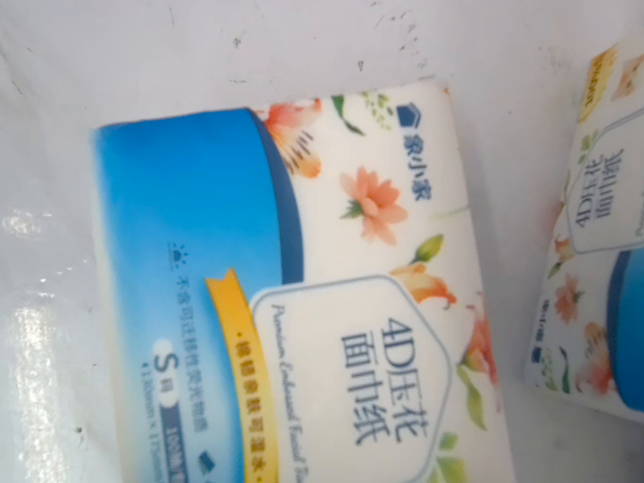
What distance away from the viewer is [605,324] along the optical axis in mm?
140

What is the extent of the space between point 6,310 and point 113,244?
0.289ft

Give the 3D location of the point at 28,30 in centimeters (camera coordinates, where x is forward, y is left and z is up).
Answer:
(17.0, 10.6, 7.1)

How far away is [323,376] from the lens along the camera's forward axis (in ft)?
0.311

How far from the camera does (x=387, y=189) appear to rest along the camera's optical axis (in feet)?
0.345

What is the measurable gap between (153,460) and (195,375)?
0.060 ft

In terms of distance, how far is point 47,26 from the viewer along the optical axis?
0.171 meters

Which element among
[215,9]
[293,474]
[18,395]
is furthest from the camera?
[215,9]

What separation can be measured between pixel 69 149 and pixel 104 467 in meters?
0.104

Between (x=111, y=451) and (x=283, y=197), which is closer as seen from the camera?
(x=283, y=197)

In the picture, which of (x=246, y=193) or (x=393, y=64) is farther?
(x=393, y=64)

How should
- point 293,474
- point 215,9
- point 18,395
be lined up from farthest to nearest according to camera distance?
point 215,9 > point 18,395 > point 293,474

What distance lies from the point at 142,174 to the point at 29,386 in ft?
0.328

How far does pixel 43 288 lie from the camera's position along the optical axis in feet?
0.514

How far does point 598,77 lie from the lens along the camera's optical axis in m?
0.184

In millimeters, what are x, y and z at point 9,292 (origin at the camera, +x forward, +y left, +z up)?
(155, 108, -17)

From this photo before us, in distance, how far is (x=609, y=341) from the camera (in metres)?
0.136

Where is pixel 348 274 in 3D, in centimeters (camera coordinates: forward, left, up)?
(9.9, -0.6, -0.7)

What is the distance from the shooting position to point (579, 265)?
0.522 feet

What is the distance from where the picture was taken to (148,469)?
9.0 cm

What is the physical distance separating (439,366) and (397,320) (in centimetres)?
1.4

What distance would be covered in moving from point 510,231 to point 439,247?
94 mm

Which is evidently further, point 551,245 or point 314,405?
point 551,245
